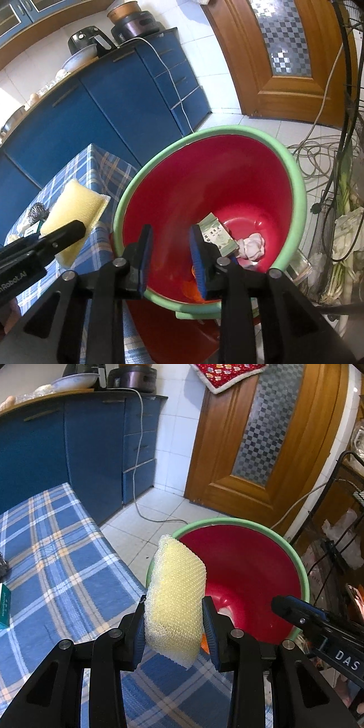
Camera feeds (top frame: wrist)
(1) distance from camera to the crumpled pinkish tissue at <253, 245>, in centimeters?
Solution: 31.6 cm.
(2) distance from camera to the green-and-white packet at <218, 235>, in centimeters?
Solution: 34.5 cm.
(3) distance from camera to the red bucket at <201, 179>, in centimeters?
Solution: 32.2 cm.
(4) distance from camera to the spot at pixel <294, 173>, in centimeters?
Solution: 13.8 cm.
(5) distance from camera to the spot at pixel <132, 216>, in centimeters?
Solution: 25.8 cm.
(6) distance from camera to the spot at pixel <139, 111>, in centimeters?
Solution: 88.7 cm.
(7) How far is the spot at pixel <190, 54> from me, looking through this camera, in centimeters?
Solution: 99.4 cm.
(8) Please identify which of the spot at pixel <163, 138> and the spot at pixel <92, 236> is nearest the camera.
Solution: The spot at pixel <92, 236>.
